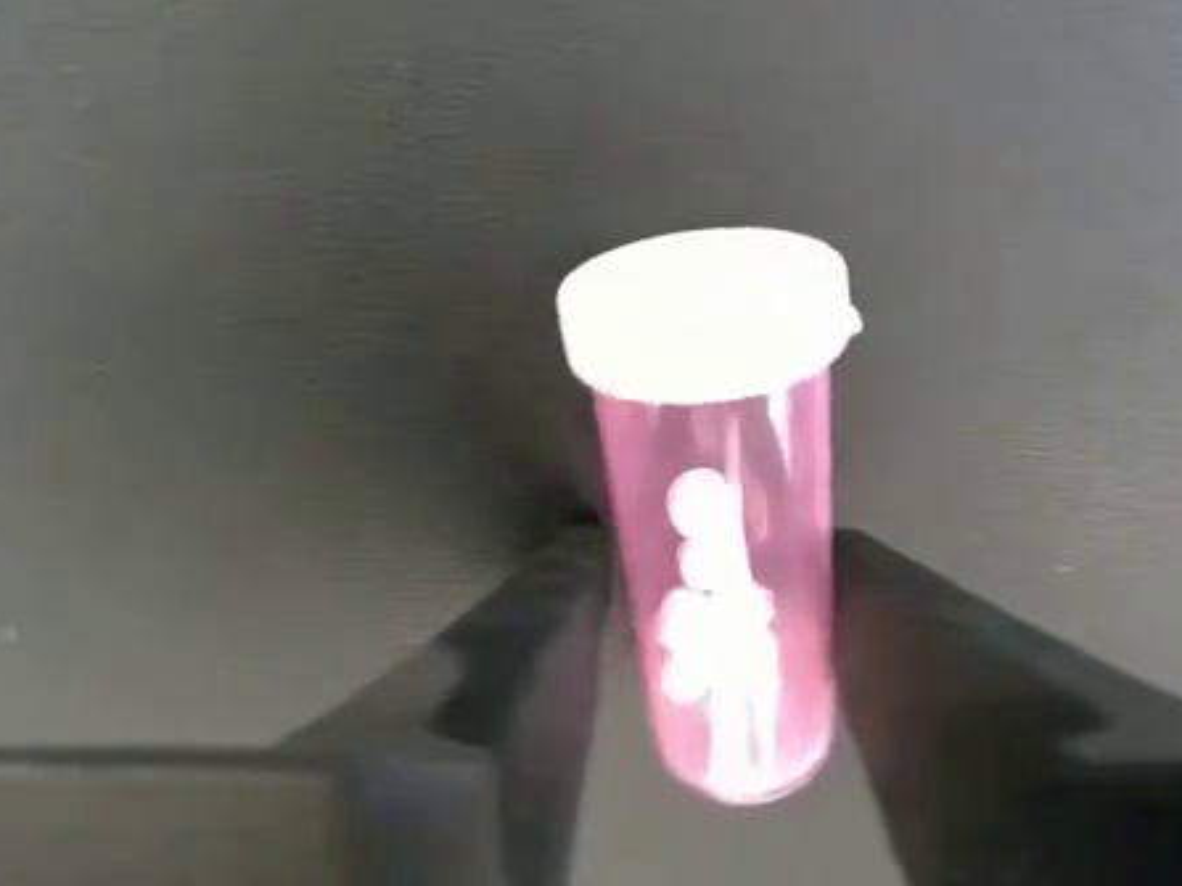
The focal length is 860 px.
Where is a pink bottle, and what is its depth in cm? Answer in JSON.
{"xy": [709, 321], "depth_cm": 7.9}
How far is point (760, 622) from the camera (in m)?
0.09
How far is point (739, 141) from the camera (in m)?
0.08
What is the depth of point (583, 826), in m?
0.12
